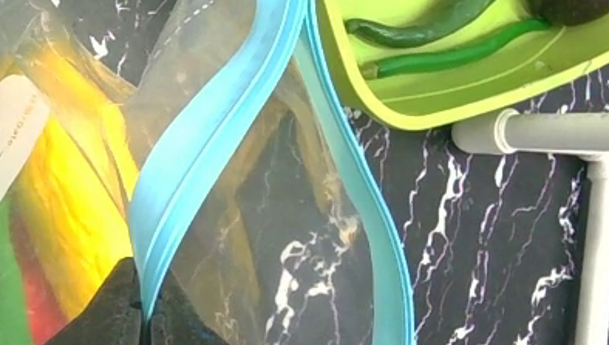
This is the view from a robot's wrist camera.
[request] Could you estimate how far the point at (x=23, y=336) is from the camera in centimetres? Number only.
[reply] 19.4
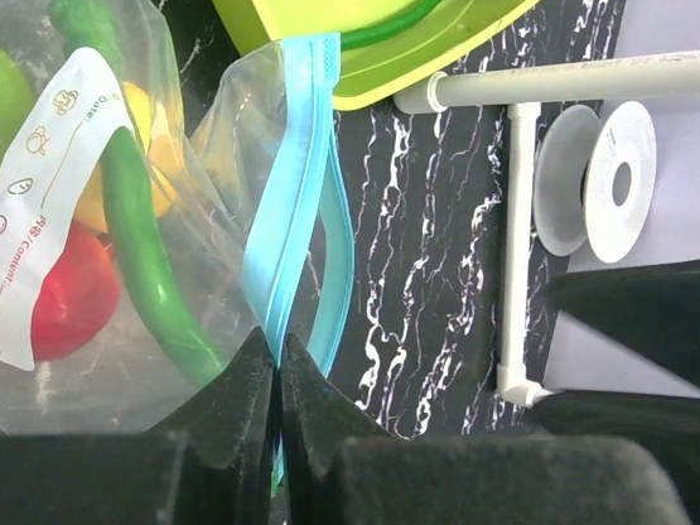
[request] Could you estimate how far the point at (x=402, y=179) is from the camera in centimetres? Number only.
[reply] 53.9
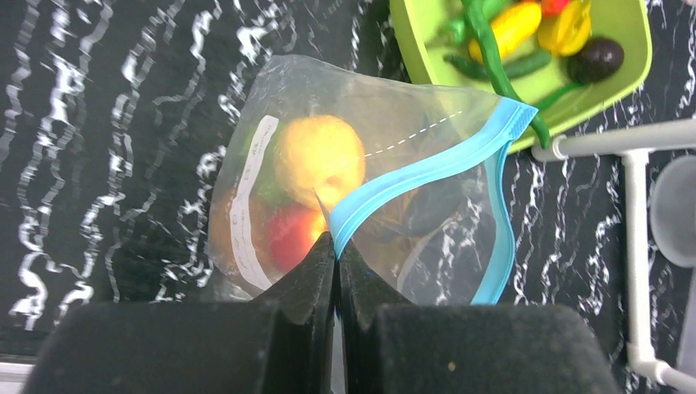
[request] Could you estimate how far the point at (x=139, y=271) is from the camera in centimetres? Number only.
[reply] 37.9
